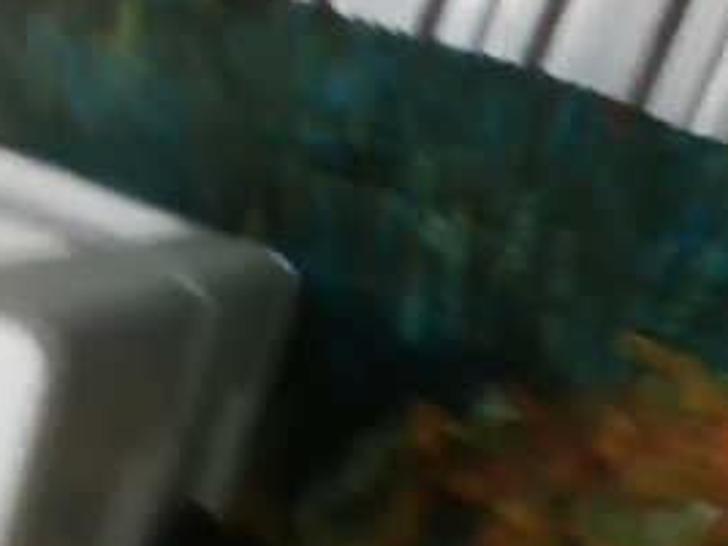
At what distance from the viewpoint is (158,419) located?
1.150ft

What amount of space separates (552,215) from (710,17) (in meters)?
0.085

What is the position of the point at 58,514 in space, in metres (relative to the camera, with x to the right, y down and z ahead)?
(-0.073, 0.058, 0.301)

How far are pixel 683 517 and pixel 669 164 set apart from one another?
124 millimetres

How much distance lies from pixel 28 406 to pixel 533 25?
0.227 meters

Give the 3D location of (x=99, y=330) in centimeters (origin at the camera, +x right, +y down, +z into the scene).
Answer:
(-6.1, 1.3, 29.3)

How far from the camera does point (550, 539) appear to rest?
43.0cm

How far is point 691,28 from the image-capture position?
0.410m

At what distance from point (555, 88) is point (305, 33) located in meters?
0.090

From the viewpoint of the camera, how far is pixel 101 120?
17.91 inches

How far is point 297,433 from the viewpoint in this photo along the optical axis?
45.0 centimetres

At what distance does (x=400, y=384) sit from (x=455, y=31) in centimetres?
12.6

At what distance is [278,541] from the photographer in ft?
1.488

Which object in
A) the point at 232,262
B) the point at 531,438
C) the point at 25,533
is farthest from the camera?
the point at 531,438

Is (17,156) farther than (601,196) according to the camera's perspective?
Yes

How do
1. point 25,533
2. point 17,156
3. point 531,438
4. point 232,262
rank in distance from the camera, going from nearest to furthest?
point 25,533 < point 232,262 < point 531,438 < point 17,156

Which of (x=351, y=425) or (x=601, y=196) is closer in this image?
(x=601, y=196)

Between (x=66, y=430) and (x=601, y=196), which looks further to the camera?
(x=601, y=196)

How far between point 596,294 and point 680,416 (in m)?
0.052

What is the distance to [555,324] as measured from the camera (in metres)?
0.423

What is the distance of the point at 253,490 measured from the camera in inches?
17.88

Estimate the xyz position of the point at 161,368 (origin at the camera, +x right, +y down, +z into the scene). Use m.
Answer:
(-0.055, 0.026, 0.341)

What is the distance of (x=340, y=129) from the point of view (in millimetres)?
434
